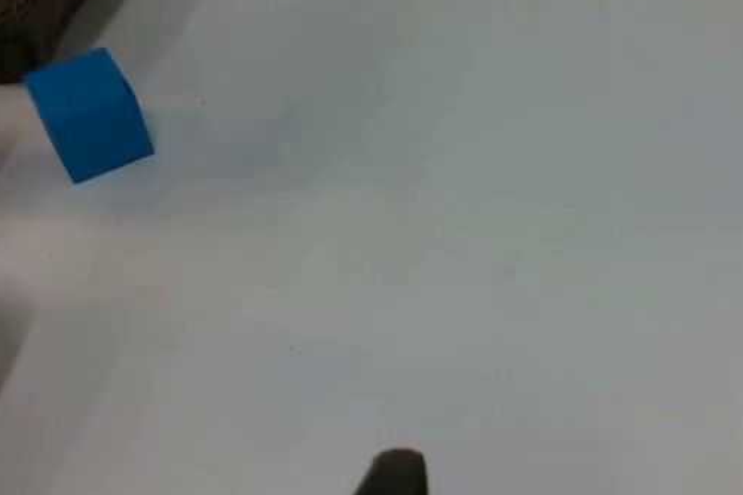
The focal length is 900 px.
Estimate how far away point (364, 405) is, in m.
0.44
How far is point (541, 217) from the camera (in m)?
0.52
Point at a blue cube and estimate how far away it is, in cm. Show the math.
Pixel: (91, 115)
Edges: (68, 59), (112, 170)
Span in pixels = sqrt((112 - 68)^2 + (170 - 59)^2) = 119 px
Real span: about 6.7 cm
Distance from the camera = focal length * real span / span in pixels = 900 * 6.7 / 119 = 50.7 cm
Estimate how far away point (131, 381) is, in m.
0.45
